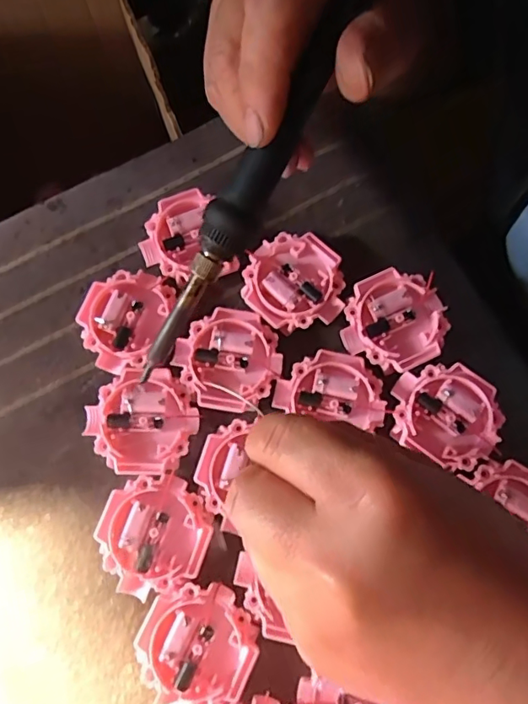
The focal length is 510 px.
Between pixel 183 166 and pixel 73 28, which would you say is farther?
pixel 73 28

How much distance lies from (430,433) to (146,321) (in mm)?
157

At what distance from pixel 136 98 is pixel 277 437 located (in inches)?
31.35

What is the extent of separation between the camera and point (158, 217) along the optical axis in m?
0.28

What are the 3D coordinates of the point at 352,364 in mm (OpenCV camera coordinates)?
(46, 6, 266)

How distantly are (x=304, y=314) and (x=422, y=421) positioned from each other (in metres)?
0.08

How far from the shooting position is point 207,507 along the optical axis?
249 millimetres

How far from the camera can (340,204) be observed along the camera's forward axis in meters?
0.30

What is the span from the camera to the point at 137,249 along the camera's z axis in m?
0.29

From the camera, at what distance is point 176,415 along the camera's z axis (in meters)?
0.26

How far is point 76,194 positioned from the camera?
300mm

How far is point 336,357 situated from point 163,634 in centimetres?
15.3

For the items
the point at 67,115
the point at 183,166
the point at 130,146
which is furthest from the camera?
the point at 130,146

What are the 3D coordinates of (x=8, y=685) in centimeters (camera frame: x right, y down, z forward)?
(-12.0, 15.6, 24.2)

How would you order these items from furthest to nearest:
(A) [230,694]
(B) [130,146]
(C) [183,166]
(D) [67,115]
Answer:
(B) [130,146] → (D) [67,115] → (C) [183,166] → (A) [230,694]

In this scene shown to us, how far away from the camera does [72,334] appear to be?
0.918 feet

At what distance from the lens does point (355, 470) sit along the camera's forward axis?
0.15 m

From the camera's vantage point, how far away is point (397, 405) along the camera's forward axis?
0.26 m

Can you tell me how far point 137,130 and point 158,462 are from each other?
0.76 metres

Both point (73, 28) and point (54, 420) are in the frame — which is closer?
point (54, 420)

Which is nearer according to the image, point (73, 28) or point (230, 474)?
point (230, 474)

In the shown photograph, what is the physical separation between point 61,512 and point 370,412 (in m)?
0.16

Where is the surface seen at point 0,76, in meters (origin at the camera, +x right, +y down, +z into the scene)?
(-0.343, -0.359, 0.661)
